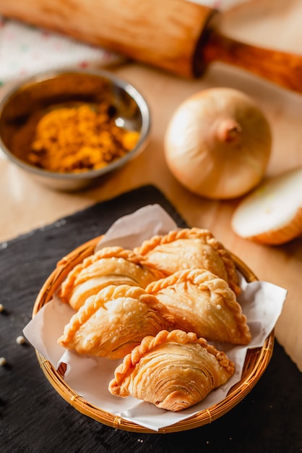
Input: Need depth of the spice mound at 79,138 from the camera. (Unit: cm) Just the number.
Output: 74
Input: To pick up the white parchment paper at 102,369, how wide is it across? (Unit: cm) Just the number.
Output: 17
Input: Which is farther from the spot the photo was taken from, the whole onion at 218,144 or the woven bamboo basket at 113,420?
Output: whole onion
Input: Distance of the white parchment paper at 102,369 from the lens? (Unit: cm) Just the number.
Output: 56
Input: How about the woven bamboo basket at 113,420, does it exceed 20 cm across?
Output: no
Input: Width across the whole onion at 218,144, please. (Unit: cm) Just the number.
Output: 9
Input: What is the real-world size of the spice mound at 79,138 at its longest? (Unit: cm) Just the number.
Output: 10
